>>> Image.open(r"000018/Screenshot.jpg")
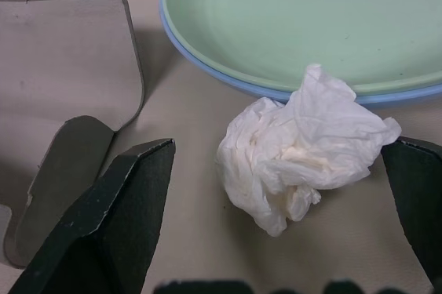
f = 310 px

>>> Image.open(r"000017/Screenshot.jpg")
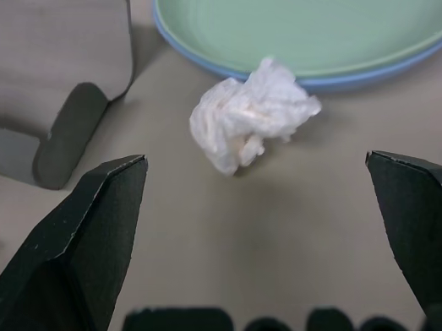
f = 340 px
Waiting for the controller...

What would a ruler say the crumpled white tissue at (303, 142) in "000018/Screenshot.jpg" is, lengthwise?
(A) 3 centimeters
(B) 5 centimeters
(B)
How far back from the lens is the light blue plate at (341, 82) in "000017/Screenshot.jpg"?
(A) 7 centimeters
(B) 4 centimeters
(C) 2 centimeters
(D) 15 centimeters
(D)
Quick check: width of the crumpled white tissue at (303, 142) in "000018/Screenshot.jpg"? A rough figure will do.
3 centimeters
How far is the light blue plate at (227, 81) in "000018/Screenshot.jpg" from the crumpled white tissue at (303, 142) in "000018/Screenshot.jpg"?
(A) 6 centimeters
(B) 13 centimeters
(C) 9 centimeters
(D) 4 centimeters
(D)
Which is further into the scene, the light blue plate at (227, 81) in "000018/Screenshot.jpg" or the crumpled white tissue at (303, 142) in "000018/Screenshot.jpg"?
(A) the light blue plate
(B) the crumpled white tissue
(A)
